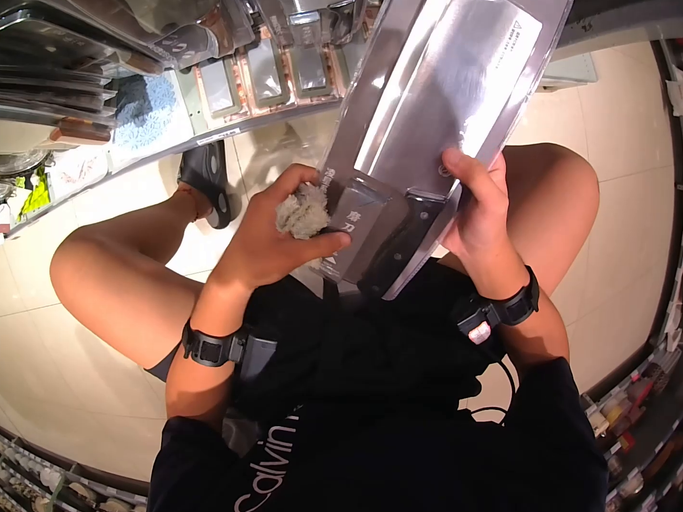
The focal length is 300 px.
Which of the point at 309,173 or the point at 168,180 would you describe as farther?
the point at 168,180

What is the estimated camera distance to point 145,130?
0.47 meters

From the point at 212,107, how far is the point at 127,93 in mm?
219

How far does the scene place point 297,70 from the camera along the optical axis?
466 mm

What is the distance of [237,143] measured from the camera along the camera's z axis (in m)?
0.67

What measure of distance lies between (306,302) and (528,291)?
287 millimetres

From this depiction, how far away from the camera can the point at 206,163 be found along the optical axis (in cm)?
59.0

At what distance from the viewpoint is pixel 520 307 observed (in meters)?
0.26

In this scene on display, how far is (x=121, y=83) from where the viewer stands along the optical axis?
1.360ft

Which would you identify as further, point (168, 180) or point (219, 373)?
point (168, 180)

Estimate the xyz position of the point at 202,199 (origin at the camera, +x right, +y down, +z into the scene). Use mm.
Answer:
(-311, -127, 605)

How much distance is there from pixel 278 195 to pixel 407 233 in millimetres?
113

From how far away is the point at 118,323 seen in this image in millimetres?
241

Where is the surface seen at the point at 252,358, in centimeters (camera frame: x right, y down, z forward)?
(-8.8, 10.4, 27.6)

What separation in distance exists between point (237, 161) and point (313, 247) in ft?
1.79

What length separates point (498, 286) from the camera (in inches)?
10.16

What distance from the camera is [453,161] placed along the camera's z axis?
0.19 metres

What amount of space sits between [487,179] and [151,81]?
62.0cm

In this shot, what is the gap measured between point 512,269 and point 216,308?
0.28 metres

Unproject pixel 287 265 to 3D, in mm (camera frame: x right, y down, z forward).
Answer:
(-44, 8, 239)
